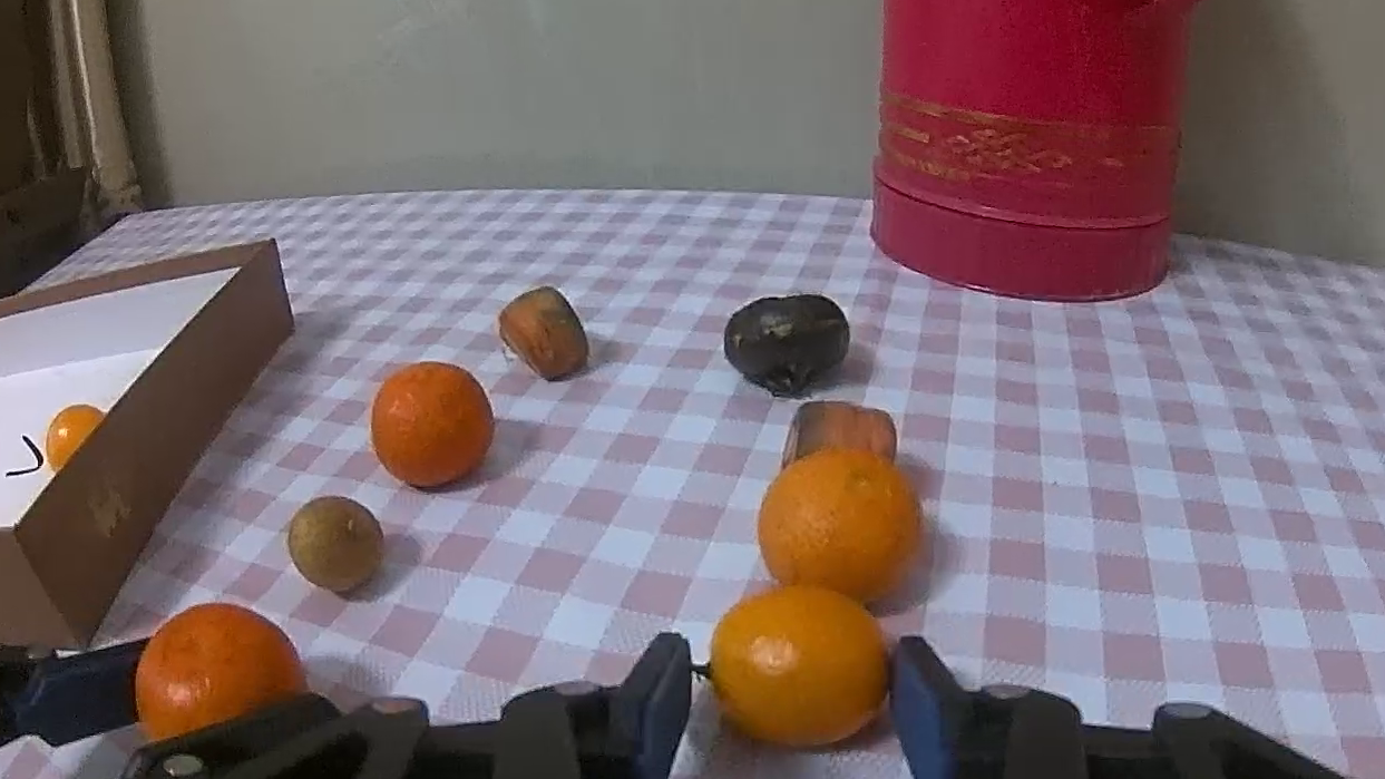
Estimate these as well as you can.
Q: If objects were handed over in order from the top of the image to the bottom, which of the small orange at pixel (840,519) or the dark fruit at pixel (784,343) would be handed over first?
A: The dark fruit.
Q: If this photo were turned upside down, which would then appear lower in it: the dark fruit at pixel (784,343) or the small orange at pixel (840,519)?
A: The dark fruit.
Q: Would a camera move just long enough to touch the small orange at pixel (840,519) be too short to touch the dark fruit at pixel (784,343)?
A: Yes.
Q: Were the two exactly the same model, which would appear tinier in this gripper's view, the dark fruit at pixel (784,343) or the small orange at pixel (840,519)?
A: The dark fruit.
